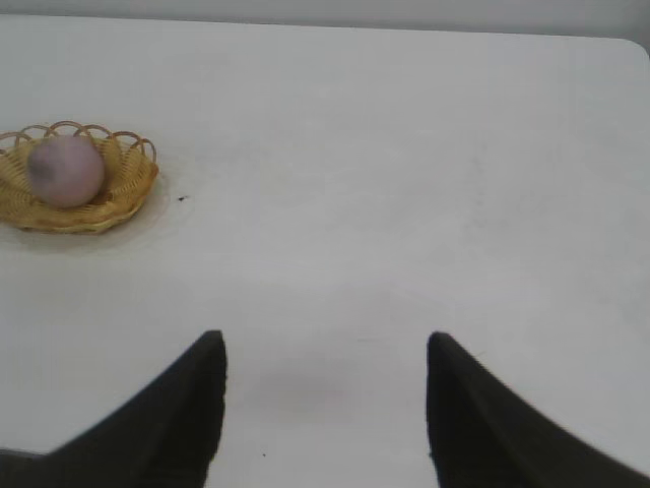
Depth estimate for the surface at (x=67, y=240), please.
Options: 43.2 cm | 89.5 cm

43.2 cm

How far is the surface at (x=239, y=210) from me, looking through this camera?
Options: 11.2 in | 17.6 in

17.6 in

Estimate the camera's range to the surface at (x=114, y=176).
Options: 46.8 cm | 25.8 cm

46.8 cm

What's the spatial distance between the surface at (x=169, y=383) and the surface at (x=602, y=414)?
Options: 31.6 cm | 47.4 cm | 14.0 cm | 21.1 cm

31.6 cm

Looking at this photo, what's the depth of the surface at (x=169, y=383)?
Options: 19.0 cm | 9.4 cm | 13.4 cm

9.4 cm

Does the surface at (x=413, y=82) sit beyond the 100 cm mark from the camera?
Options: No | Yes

No

